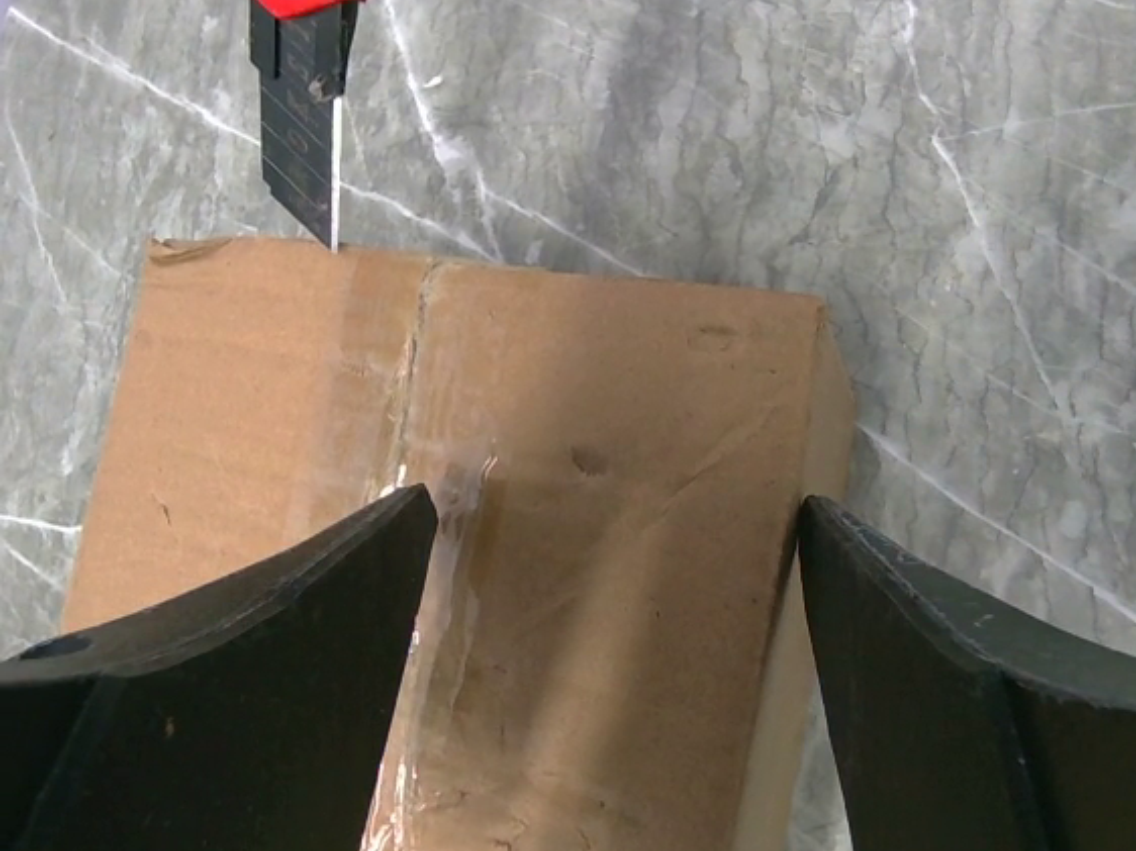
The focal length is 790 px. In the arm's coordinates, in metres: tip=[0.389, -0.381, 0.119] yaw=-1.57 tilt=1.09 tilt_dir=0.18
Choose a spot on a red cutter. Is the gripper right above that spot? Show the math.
Red cutter: pixel (304, 49)
Spot straight below the gripper: (612, 511)
Gap right in the picture ≈ -0.052 m
Gap up in the picture ≈ 0.085 m
Picture right, in the arm's axes = (cos(yaw), sin(yaw)) = (cos(-1.57), sin(-1.57)) = (0.001, -1.000)
Picture up, in the arm's axes = (-sin(yaw), cos(yaw)) = (1.000, 0.001)
Move = gap right * picture right + gap up * picture up = -0.052 * (0.001, -1.000) + 0.085 * (1.000, 0.001) = (0.085, 0.052) m
New position = tip + move = (0.389, -0.381) + (0.085, 0.052) = (0.474, -0.329) m
Length of the move = sqrt(0.085^2 + 0.052^2) = 0.100 m
Lined up (within 0.02 m)? 0.100 >= 0.02, so no
